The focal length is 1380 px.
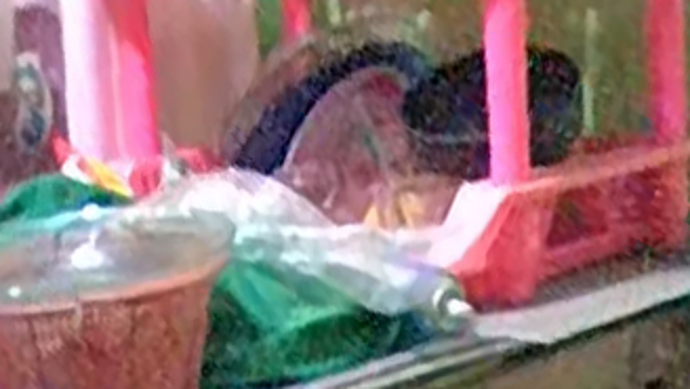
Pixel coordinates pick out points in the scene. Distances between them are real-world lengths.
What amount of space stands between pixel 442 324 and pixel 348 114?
329 millimetres

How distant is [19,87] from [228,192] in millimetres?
440

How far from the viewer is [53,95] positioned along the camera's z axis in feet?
4.280

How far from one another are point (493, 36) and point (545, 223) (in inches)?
7.18

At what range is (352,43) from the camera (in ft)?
4.053

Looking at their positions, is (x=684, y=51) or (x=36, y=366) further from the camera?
(x=684, y=51)

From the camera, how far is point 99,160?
132.3 cm

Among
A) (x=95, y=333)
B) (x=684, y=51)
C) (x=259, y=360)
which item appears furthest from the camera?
(x=684, y=51)

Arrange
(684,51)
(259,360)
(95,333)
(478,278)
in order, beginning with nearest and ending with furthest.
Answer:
(95,333) → (259,360) → (478,278) → (684,51)

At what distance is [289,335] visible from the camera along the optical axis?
90.6 cm

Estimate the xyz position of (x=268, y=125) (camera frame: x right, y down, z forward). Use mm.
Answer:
(-69, -63, 1250)

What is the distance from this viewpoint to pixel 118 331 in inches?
29.82

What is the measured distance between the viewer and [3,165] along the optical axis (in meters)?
1.327

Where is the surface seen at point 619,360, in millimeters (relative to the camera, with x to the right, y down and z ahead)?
(225, 137, 1168)

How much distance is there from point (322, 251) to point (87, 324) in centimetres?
21.6

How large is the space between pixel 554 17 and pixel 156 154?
39.3cm

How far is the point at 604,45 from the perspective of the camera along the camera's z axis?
49.83 inches

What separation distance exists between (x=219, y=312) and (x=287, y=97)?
0.374 meters

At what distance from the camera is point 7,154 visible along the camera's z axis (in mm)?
1323

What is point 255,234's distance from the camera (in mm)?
908

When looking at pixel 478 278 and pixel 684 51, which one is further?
pixel 684 51

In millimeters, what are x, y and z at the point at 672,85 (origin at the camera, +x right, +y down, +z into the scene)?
(276, -93, 1201)
